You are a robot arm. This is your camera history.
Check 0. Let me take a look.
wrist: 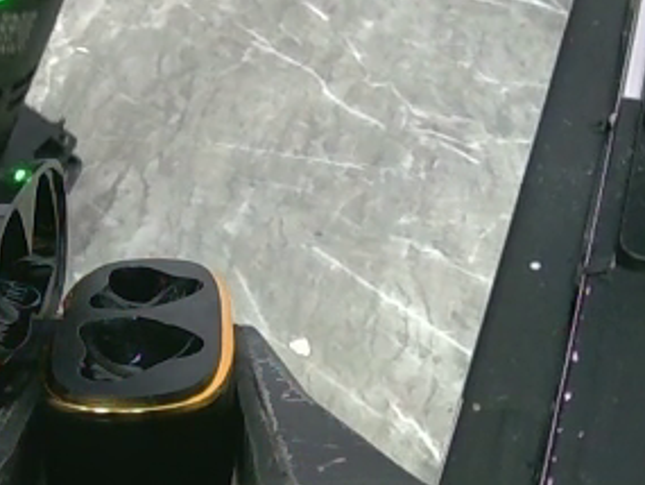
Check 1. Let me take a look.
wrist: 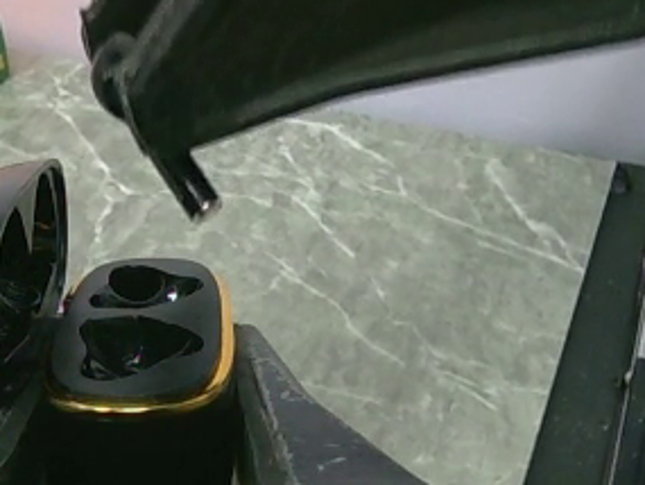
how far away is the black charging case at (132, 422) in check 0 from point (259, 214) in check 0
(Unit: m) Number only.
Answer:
0.356
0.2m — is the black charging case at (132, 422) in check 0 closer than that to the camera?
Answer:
Yes.
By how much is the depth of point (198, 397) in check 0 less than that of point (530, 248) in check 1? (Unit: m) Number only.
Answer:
0.502
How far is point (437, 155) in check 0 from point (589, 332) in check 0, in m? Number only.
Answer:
0.127
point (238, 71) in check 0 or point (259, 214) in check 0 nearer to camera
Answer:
point (259, 214) in check 0
